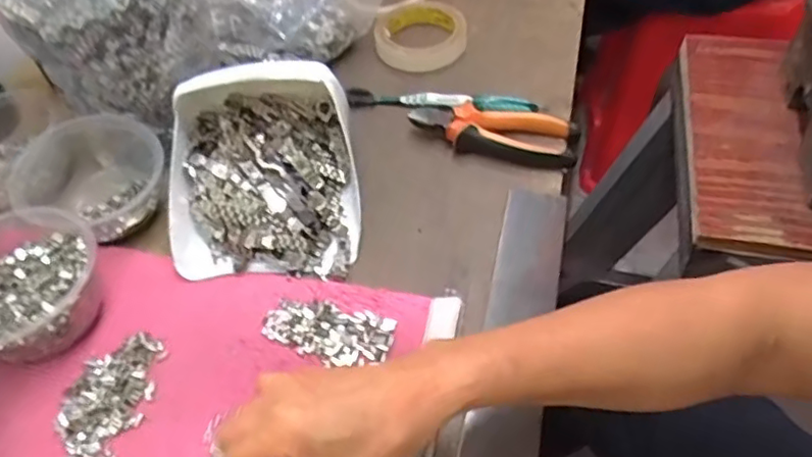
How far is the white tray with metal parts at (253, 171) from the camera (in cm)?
51.9
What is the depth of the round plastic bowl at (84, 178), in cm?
53.6
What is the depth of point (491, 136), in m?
0.565
